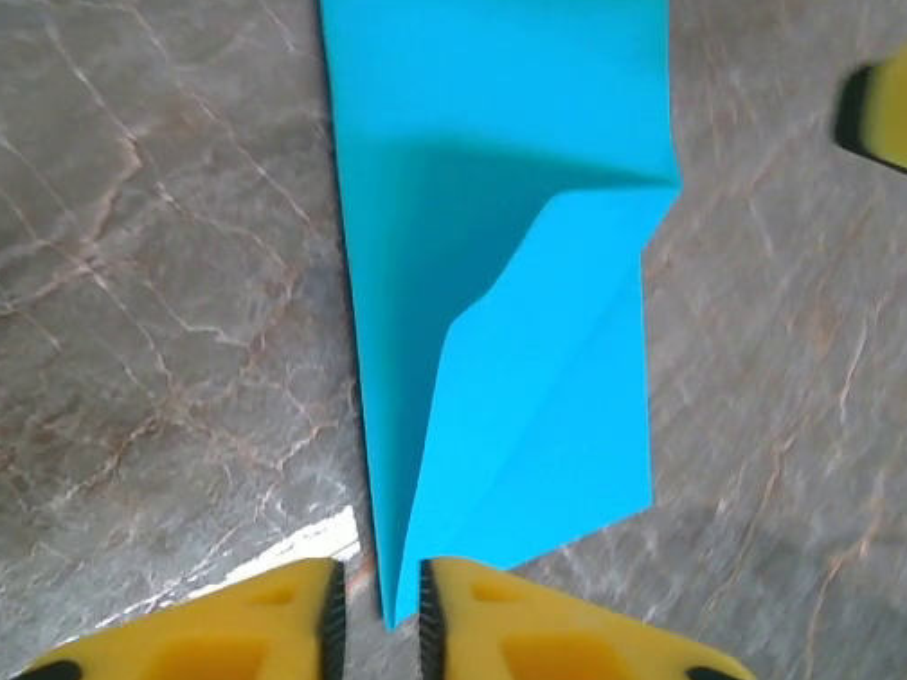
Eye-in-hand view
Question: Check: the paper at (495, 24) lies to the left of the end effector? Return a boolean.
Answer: False

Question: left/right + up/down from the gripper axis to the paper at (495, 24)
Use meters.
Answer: Right by 0.025 m and up by 0.064 m.

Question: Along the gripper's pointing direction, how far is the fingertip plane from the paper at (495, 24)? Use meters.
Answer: 0.105 m.

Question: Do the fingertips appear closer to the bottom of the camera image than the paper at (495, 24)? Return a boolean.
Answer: True.

